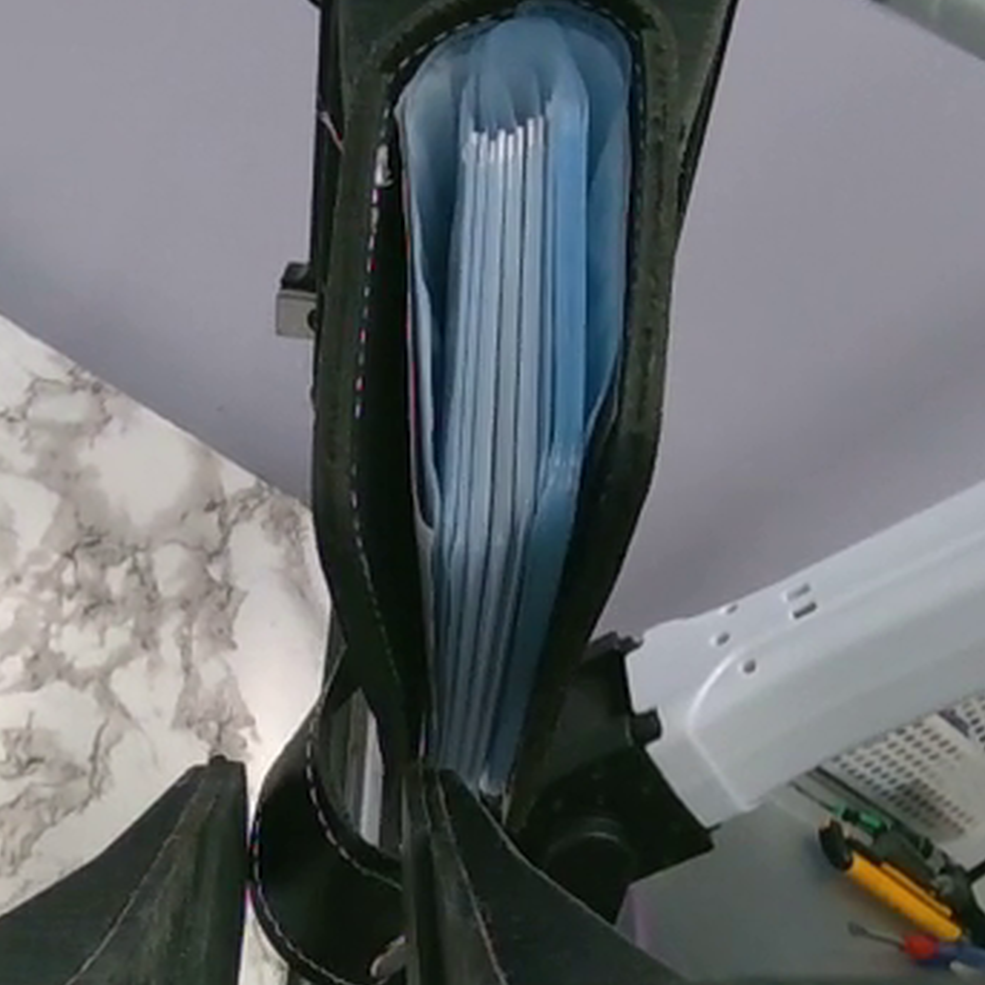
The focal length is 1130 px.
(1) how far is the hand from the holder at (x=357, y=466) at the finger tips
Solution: The holder at (x=357, y=466) is 5.9cm away.
